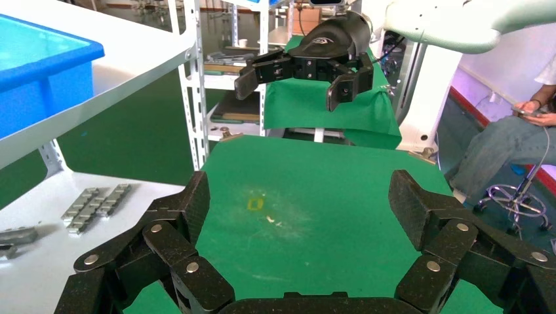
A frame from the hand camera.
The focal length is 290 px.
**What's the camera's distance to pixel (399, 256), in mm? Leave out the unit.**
486

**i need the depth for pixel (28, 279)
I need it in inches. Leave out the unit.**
19.4

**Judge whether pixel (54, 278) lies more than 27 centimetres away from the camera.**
yes

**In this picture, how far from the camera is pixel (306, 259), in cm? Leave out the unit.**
47.0

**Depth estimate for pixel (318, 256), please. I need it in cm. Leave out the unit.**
47.6

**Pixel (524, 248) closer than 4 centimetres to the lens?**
no

